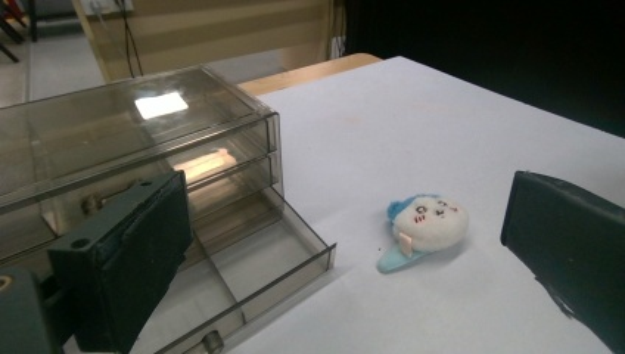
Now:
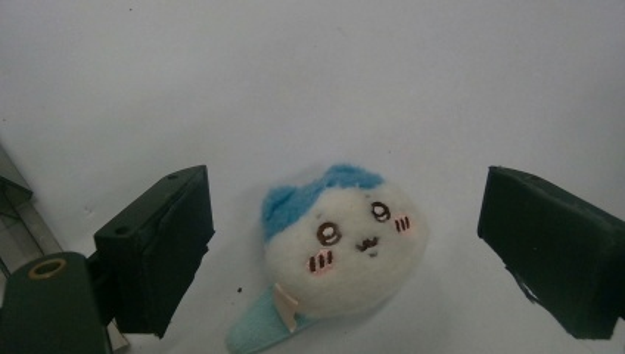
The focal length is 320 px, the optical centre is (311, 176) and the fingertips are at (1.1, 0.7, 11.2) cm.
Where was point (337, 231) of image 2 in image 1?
[425, 208]
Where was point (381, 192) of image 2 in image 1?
[441, 198]
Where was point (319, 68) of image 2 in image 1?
[399, 167]
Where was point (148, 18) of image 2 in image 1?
[317, 150]
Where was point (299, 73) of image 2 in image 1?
[390, 168]
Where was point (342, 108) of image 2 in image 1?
[415, 182]
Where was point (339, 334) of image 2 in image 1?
[433, 269]
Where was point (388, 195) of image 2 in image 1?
[445, 199]
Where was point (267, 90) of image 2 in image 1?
[376, 175]
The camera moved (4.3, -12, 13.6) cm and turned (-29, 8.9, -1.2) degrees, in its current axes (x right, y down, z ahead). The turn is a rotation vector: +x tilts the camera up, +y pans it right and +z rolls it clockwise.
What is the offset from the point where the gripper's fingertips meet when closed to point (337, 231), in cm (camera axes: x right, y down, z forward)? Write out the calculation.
In image 1: (425, 208)
Lens distortion: small
Without the rotation = (425, 208) rotated by (29, -8.9, 1.2) degrees = (378, 42)
Parallax in y = 42 − 231 = -189 px
Pixels from centre = 42 − 176 = -134 px
Depth = (focal length × move down − pixels from centre × move ahead) ÷ parallax = (320 × (-12) − (-134) × 13.6) ÷ (-189) = (-3840 − (-1822.4)) ÷ (-189) = -2017.6 ÷ (-189) = 10.7 cm
Right of the camera = (x − centre x) × depth ÷ focal length = (337 − 311) × 10.7 ÷ 320 = 0.9 cm
Down from the camera = (y − centre y) × depth ÷ focal length = (231 − 176) × 10.7 ÷ 320 = 1.8 cm
From the fingertips = (right, down, depth) − fingertips = (0.9, 1.8, 10.7) − (1.1, 0.7, 11.2) = (-0.2, 1.1, -0.5) cm
Between the fingers? yes
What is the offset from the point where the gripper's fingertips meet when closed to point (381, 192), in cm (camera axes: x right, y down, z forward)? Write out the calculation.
In image 1: (441, 198)
Lens distortion: small
Without the rotation = (441, 198) rotated by (29, -8.9, 1.2) degrees = (396, 32)
Parallax in y = 32 − 192 = -160 px
Pixels from centre = 32 − 176 = -144 px
Depth = (focal length × move down − pixels from centre × move ahead) ÷ parallax = (320 × (-12) − (-144) × 13.6) ÷ (-160) = (-3840 − (-1958.4)) ÷ (-160) = -1881.6 ÷ (-160) = 11.8 cm
Right of the camera = (x − centre x) × depth ÷ focal length = (381 − 311) × 11.8 ÷ 320 = 2.6 cm
Down from the camera = (y − centre y) × depth ÷ focal length = (192 − 176) × 11.8 ÷ 320 = 0.6 cm
From the fingertips = (right, down, depth) − fingertips = (2.6, 0.6, 11.8) − (1.1, 0.7, 11.2) = (1.5, -0.1, 0.6) cm
Between the fingers? maybe
